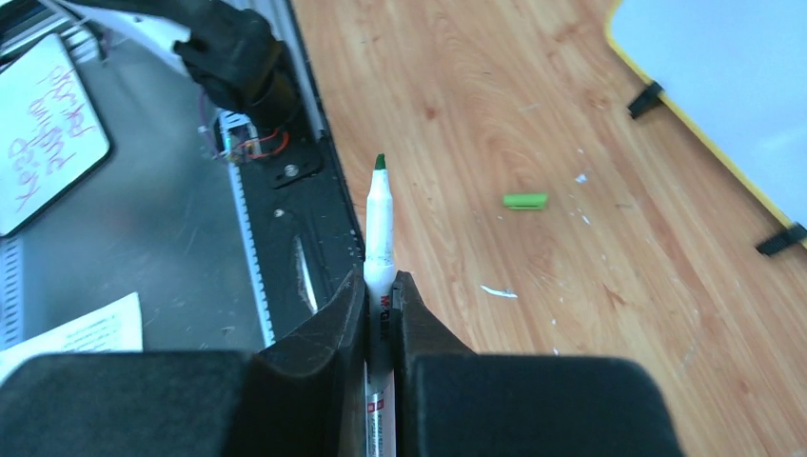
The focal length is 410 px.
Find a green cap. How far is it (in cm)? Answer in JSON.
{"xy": [525, 201], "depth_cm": 39.4}
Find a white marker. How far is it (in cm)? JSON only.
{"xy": [381, 224], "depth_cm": 12.3}
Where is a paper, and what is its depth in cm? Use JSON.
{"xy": [76, 333], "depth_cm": 50.5}
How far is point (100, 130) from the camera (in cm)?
57.9
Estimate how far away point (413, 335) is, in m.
0.088
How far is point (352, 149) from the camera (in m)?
0.470
